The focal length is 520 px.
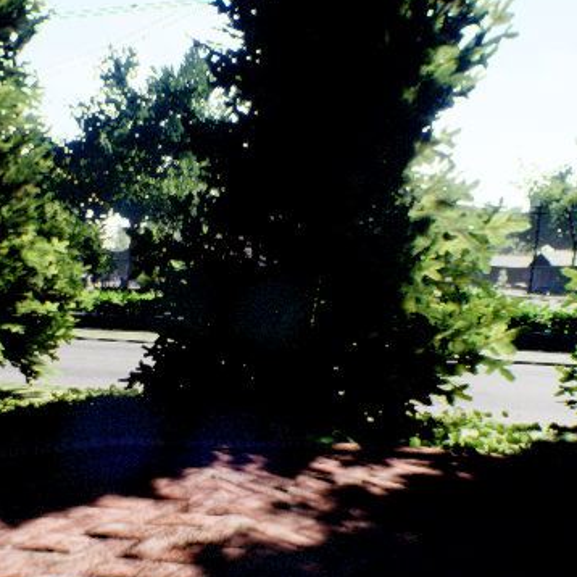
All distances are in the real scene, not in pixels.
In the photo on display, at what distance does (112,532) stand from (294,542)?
1.13m

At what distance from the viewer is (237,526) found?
311 cm

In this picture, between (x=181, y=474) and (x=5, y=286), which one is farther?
(x=5, y=286)

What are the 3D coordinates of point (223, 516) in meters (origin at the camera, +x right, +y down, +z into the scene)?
(-0.43, 1.53, 3.22)

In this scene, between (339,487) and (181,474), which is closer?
(181,474)

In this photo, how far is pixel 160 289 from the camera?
7.61 meters

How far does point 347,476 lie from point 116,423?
7.78 ft

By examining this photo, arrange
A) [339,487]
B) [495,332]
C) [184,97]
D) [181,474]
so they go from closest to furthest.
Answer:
[181,474] < [339,487] < [495,332] < [184,97]

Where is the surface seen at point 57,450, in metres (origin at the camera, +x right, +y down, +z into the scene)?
(-1.97, 1.39, 3.99)

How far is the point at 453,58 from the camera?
639cm

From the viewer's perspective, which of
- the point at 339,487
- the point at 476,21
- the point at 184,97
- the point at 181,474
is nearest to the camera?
the point at 181,474

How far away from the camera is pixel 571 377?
8.29 meters

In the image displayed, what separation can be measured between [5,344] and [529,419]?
11452mm

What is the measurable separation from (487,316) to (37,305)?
6625 millimetres

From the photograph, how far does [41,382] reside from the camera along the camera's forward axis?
44.5ft

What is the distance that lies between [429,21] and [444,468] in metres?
4.45

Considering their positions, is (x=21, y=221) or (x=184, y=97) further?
(x=184, y=97)

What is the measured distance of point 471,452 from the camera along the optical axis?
5.23 meters

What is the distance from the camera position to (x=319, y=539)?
10.3ft

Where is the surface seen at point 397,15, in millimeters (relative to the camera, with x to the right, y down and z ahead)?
(1024, -2706, 6020)

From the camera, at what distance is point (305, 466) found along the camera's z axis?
447cm

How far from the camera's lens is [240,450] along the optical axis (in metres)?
4.62

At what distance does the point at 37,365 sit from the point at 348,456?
18.3 feet
